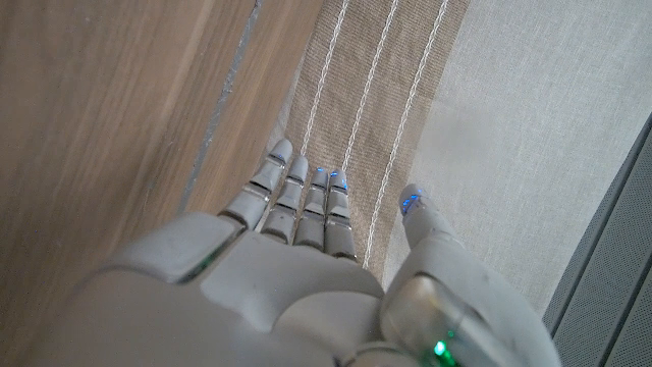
> How much distance separates the camera from pixel x=581, y=199? Answer in cm. Number only.
56
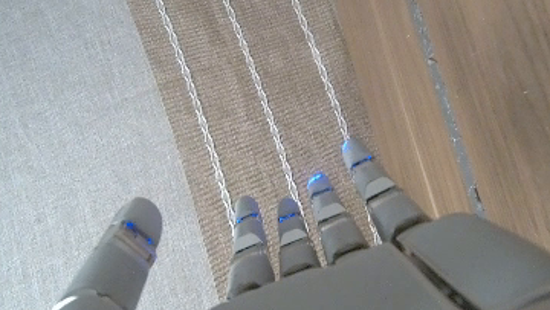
> How much distance separates the camera from pixel x=248, y=87? Answer in cm. Number only.
57
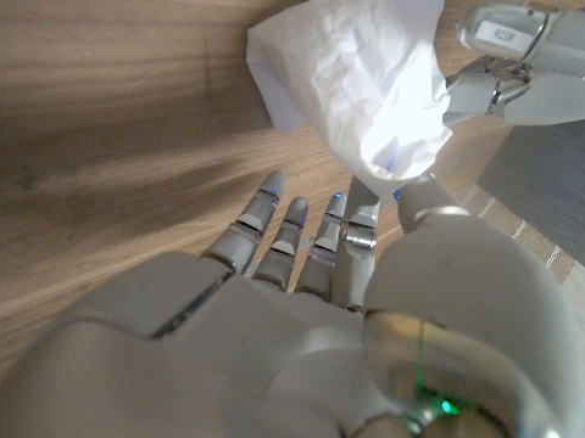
> How much distance separates the camera from pixel x=183, y=209? Answer in cm. Number only.
21
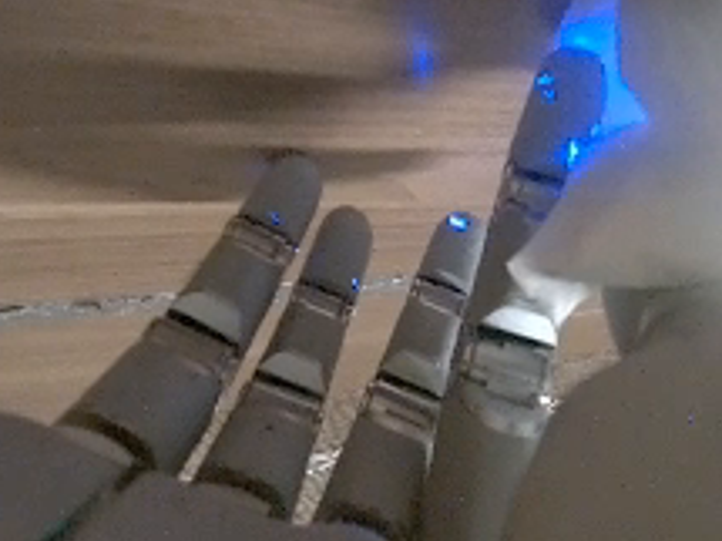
> How much distance separates the camera from pixel x=404, y=132? Answer in cm. Number only.
18
